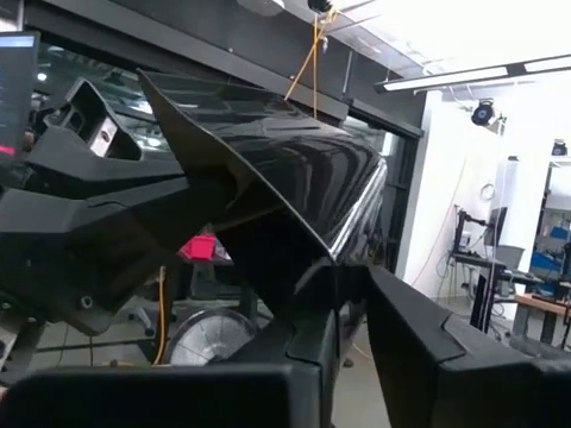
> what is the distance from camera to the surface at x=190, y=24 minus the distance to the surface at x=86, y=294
About 3.37 m
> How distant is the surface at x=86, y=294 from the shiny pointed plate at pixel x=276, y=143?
About 0.09 m
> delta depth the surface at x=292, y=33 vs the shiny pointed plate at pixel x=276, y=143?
About 3.92 m
